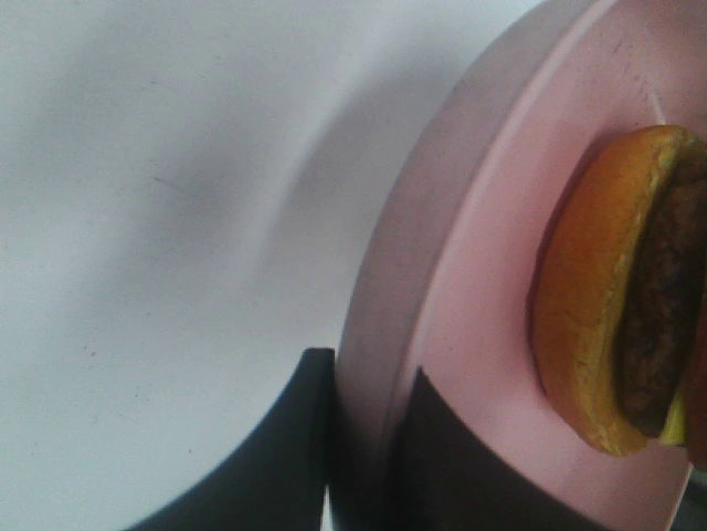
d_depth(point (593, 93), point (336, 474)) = 5.5 cm
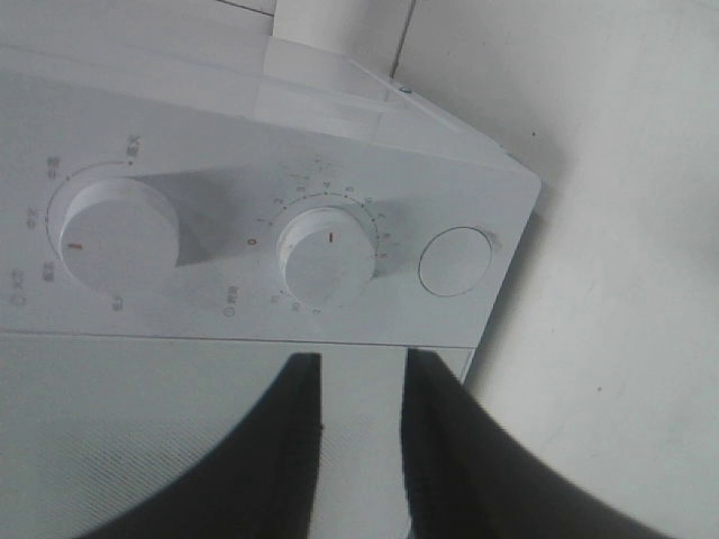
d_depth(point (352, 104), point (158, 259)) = 8.1 cm
